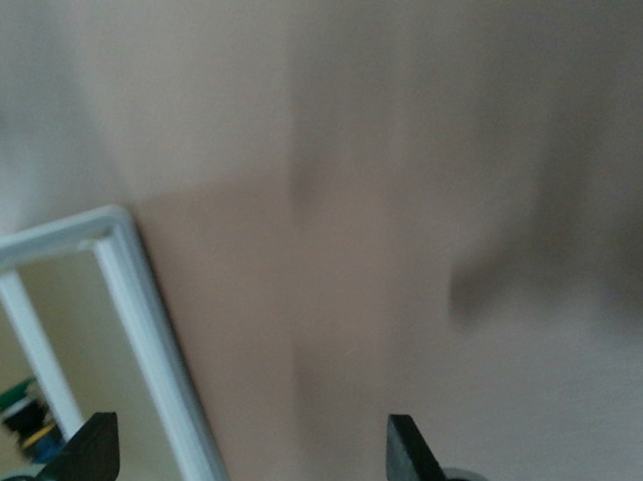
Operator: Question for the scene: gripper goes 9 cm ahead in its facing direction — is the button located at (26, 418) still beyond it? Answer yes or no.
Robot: yes
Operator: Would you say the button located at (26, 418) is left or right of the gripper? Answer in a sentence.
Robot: Relative to the end effector, the button located at (26, 418) falls on the left.
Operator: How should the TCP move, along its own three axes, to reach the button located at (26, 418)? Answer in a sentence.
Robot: In the gripper's frame, the offset from the fingertips to the button located at (26, 418) is 18.5 cm left, 6.9 cm down and 17.6 cm forward.
